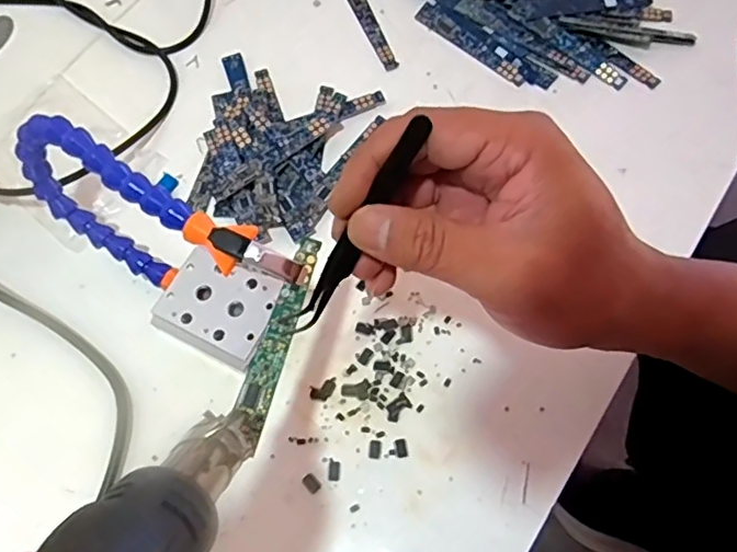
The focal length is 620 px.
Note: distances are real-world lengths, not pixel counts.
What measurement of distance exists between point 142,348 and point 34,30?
0.286 meters

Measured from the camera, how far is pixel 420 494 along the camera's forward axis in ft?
1.117

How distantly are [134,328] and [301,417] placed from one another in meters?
0.120

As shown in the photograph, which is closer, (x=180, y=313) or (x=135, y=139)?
(x=180, y=313)

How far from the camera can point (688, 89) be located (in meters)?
0.431

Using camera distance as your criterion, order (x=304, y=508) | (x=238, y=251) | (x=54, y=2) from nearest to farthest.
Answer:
(x=238, y=251) → (x=304, y=508) → (x=54, y=2)

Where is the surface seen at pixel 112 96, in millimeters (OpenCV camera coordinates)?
(-189, -132, 457)

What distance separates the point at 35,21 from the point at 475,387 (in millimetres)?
437

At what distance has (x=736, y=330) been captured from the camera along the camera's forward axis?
10.22 inches

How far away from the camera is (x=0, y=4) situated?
0.495 meters

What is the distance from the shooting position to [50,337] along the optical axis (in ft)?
1.252

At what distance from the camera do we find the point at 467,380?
1.191 ft

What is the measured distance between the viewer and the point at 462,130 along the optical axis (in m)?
0.228

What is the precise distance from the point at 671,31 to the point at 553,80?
97mm

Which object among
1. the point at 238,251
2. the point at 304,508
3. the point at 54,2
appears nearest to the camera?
the point at 238,251

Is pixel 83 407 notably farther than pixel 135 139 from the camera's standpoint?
No

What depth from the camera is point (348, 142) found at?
0.432 m

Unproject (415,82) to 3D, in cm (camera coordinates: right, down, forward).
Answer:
(3.4, -14.1, 44.9)

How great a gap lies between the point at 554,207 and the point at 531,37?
0.281 m

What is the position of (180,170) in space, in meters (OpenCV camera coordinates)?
(-0.130, -0.073, 0.429)

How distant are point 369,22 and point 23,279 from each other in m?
0.308

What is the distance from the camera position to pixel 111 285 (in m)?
0.397

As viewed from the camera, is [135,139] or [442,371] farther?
[135,139]
